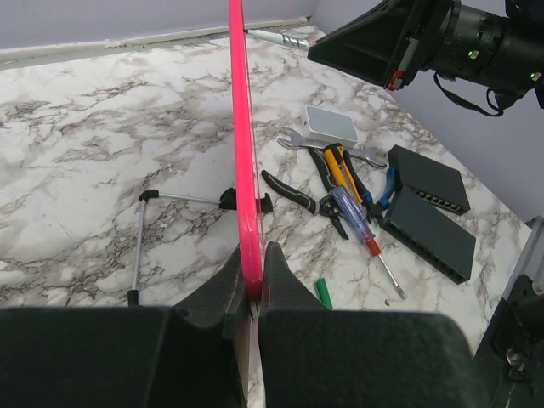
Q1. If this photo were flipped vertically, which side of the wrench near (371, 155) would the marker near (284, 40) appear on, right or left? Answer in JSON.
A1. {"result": "left"}

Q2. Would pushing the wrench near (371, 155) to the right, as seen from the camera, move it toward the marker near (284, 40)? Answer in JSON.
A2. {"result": "no"}

